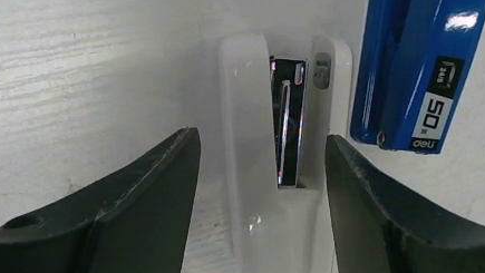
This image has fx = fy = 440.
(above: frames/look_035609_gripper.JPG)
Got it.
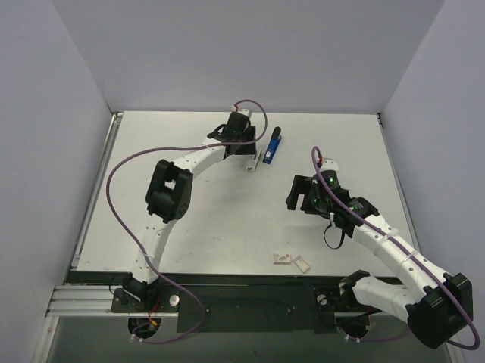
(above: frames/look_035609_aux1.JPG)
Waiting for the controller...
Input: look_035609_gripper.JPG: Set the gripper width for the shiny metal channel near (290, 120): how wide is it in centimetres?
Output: 1.1 centimetres
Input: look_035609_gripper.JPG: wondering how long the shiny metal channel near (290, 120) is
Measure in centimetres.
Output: 5.0 centimetres
